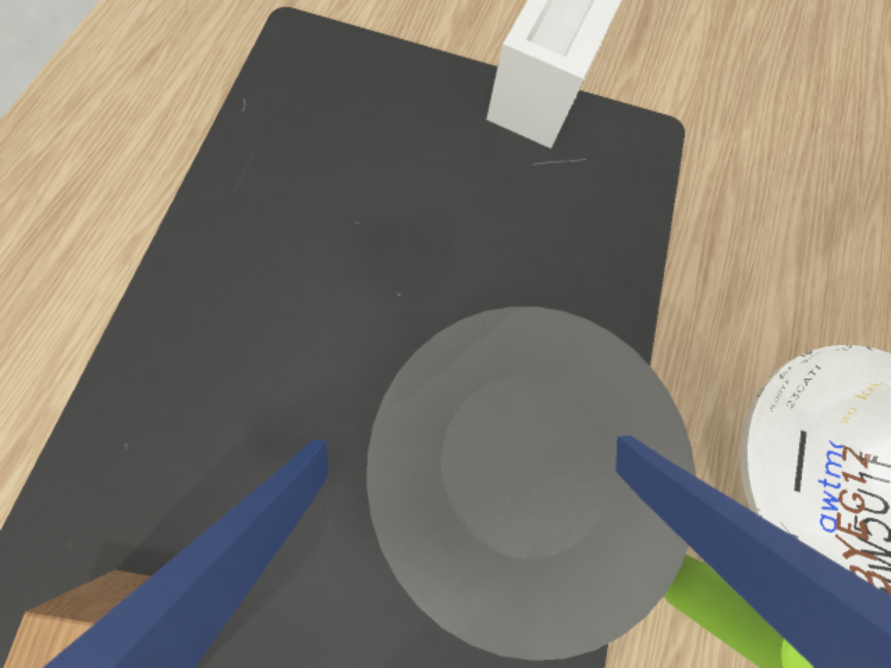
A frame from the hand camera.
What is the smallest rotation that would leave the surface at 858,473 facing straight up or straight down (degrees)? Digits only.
0

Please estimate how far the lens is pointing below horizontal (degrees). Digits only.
76

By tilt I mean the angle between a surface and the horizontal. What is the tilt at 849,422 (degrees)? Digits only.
29

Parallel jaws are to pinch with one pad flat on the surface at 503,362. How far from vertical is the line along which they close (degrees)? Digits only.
29

